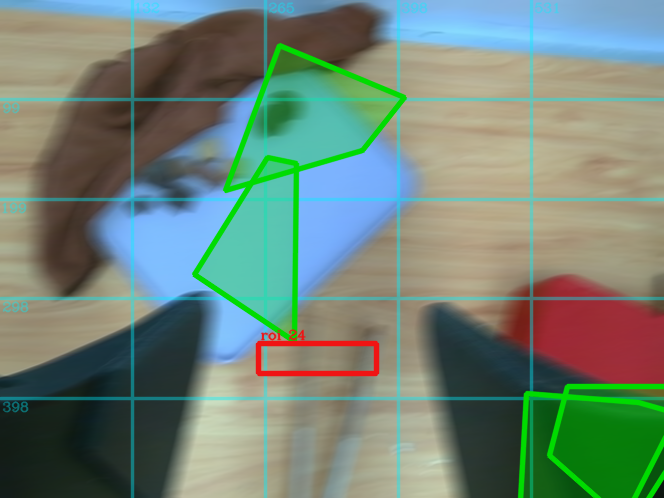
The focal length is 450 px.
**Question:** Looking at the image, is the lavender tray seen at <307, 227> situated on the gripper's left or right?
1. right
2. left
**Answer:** 2

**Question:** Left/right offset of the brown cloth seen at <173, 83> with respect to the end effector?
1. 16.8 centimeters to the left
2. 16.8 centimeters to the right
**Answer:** 1

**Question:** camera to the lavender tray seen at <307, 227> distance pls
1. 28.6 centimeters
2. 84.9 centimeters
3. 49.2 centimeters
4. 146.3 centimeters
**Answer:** 3

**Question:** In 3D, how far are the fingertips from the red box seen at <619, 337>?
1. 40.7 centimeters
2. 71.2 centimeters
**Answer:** 1

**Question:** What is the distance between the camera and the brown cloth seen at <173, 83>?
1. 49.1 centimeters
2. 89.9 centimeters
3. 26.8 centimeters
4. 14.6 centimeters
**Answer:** 1

